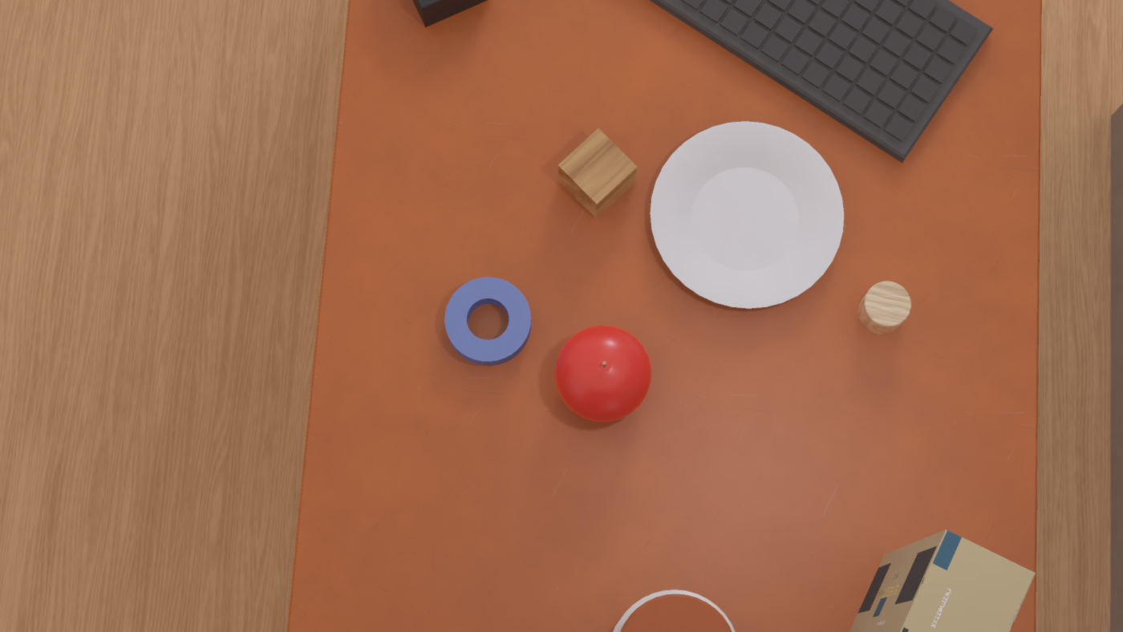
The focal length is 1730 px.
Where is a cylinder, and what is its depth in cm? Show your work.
Pixel: (884, 307)
Endpoints: (865, 326), (903, 288)
Span in the image = √((903 - 865)² + (326 - 288)²) = 54 px
Physical span ≈ 4.1 cm
Distance = focal length × physical span / span in the image = 1730 × 4.1 / 54 = 131.4 cm
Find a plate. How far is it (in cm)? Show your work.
Pixel: (747, 214)
Endpoints: (679, 147), (814, 282)
Span in the image = √((814 - 679)² + (282 - 147)²) = 191 px
Physical span ≈ 14.7 cm
Distance = focal length × physical span / span in the image = 1730 × 14.7 / 191 = 133.1 cm
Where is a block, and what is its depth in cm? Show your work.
Pixel: (597, 173)
Endpoints: (574, 150), (620, 196)
Span in the image = √((620 - 574)² + (196 - 150)²) = 65 px
Physical span ≈ 4.9 cm
Distance = focal length × physical span / span in the image = 1730 × 4.9 / 65 = 130.4 cm
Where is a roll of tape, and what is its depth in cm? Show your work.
Pixel: (483, 296)
Endpoints: (488, 277), (488, 365)
Span in the image = 365 - 277 = 88 px
Physical span ≈ 6.7 cm
Distance = focal length × physical span / span in the image = 1730 × 6.7 / 88 = 131.7 cm
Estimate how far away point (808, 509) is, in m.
1.288
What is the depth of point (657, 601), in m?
1.162
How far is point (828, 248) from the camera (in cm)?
131.3
